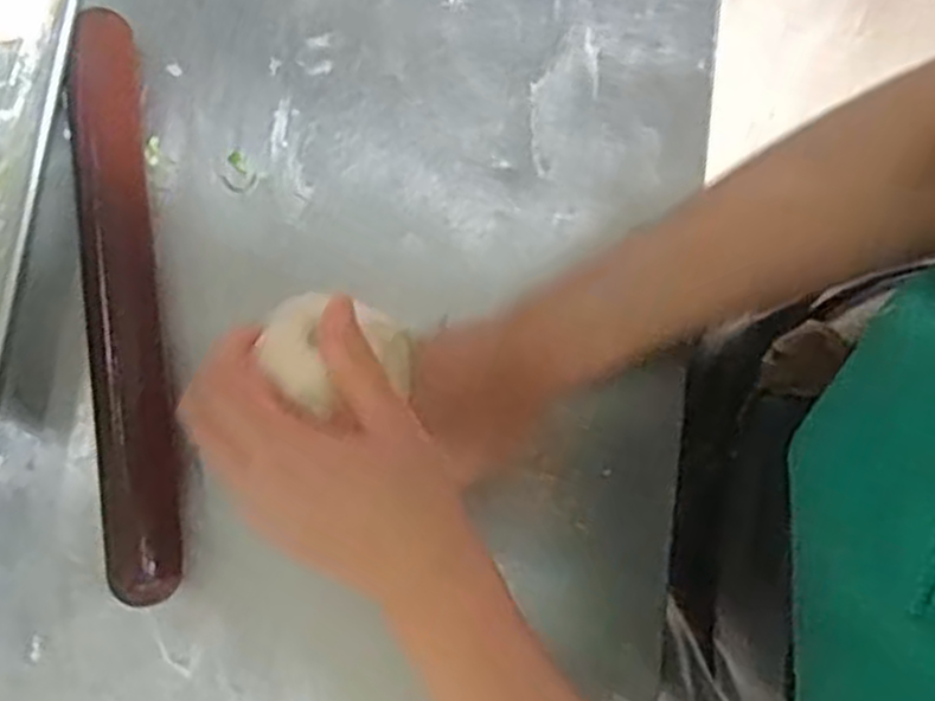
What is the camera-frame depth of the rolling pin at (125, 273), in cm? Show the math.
Opposite edges: (103, 10), (150, 608)
Real size across the view: about 33.0 cm
Size in pixels = sqrt((150 - 103)^2 + (608 - 10)^2) = 600 px
Focal length: about 950 px
Depth = focal length * real size / size in pixels = 950 * 33.0 / 600 = 52.2 cm
